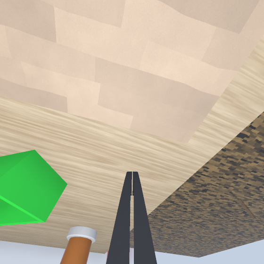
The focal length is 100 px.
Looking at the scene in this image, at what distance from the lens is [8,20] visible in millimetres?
85

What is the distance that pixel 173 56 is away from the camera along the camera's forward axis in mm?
95

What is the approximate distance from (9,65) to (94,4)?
0.099 meters

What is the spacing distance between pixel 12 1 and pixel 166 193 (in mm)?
311

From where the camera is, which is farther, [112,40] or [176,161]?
[176,161]

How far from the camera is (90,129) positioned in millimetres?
139

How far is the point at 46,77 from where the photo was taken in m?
0.106

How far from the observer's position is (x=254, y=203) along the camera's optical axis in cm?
170.5

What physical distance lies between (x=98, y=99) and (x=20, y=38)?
0.080 metres

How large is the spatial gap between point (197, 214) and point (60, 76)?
110.13 inches

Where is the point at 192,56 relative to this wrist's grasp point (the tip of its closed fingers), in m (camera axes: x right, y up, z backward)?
(0.055, 0.122, 0.044)

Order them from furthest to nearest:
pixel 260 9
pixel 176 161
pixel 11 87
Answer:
1. pixel 176 161
2. pixel 11 87
3. pixel 260 9

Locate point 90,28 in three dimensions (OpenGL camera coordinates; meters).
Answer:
(-0.035, 0.086, -0.086)

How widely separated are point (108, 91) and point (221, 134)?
0.506 feet

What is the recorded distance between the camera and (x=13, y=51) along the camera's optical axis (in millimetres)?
96

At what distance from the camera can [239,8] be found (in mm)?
78

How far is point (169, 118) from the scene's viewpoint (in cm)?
12.6

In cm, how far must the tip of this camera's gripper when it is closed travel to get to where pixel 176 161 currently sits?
7.6

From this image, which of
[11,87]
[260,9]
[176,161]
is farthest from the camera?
[176,161]

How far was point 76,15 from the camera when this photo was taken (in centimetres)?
8.3

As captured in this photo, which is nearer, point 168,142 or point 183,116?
point 183,116

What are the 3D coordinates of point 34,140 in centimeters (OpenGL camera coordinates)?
(-14.2, -1.3, -15.1)

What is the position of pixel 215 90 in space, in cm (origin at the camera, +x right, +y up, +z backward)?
(8.7, 4.4, -10.9)

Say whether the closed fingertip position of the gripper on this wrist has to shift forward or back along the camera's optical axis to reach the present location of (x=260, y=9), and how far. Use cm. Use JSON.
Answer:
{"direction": "back", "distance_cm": 6.0}

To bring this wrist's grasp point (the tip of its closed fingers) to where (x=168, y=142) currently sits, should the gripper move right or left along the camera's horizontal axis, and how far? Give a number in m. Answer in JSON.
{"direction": "right", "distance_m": 0.052}

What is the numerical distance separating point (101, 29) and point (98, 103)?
0.062 m

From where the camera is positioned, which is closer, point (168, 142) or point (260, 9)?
point (260, 9)
